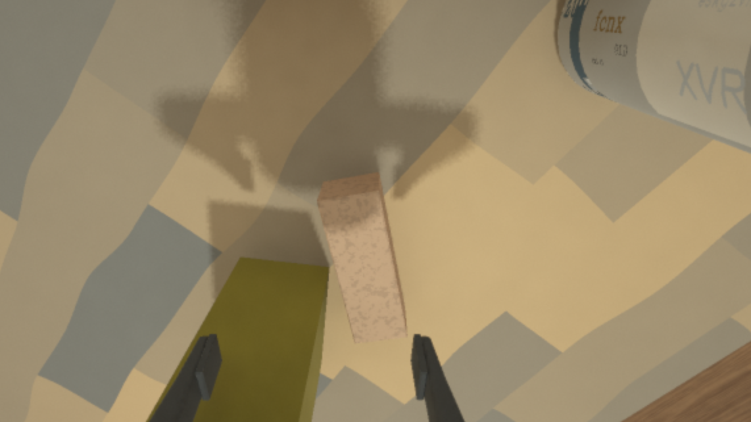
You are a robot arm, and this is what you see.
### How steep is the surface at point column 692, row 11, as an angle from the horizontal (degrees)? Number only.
90

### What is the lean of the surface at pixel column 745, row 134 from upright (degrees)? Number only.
0

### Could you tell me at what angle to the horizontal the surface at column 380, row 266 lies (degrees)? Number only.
0

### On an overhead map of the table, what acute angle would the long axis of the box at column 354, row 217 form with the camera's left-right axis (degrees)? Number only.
80

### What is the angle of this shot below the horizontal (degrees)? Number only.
65

